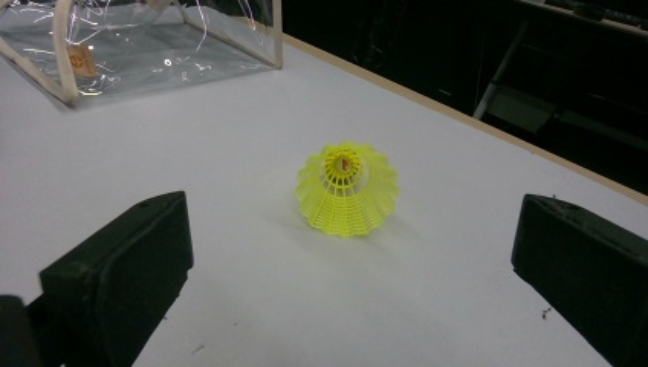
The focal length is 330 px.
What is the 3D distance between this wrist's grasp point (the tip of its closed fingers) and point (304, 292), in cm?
9.1

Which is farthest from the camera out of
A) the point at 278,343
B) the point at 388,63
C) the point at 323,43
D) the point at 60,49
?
the point at 388,63

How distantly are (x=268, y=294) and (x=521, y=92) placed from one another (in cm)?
161.9

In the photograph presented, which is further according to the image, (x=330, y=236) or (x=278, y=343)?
(x=330, y=236)

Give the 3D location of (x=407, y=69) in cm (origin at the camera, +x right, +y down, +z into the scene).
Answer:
(48.7, -65.9, 190.5)

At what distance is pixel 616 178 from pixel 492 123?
844 millimetres

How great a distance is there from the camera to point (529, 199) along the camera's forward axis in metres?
0.09

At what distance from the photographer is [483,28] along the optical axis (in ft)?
5.06

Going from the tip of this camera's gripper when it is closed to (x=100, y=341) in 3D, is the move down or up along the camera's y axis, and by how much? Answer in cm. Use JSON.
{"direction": "down", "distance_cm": 1.8}

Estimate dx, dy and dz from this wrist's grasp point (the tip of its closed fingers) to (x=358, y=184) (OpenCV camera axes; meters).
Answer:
(0.016, -0.008, 0.123)

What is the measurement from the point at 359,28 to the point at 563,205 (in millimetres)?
1814

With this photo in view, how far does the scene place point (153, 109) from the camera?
304 millimetres

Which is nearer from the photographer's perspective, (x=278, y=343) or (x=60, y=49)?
(x=278, y=343)

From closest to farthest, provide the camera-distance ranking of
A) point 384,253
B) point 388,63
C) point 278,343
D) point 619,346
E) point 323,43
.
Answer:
point 619,346 → point 278,343 → point 384,253 → point 323,43 → point 388,63

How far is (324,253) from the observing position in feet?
0.69

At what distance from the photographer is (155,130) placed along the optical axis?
0.28 m

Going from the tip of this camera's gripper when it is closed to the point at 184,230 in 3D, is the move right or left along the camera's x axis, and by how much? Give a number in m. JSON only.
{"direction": "left", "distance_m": 0.044}

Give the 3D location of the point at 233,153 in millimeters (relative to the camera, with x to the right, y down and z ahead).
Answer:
(-74, -25, 274)

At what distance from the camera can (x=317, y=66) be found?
0.47 m

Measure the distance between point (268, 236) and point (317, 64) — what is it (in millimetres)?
341

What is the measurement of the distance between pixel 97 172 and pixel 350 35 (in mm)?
1612

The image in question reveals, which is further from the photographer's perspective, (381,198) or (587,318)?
(381,198)

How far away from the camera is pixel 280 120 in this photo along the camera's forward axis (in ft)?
1.09

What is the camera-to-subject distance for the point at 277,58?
0.43 m

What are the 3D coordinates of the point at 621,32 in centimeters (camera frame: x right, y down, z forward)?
(80.7, -40.9, 89.3)

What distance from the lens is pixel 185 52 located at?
0.42m

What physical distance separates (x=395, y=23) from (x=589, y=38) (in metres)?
1.14
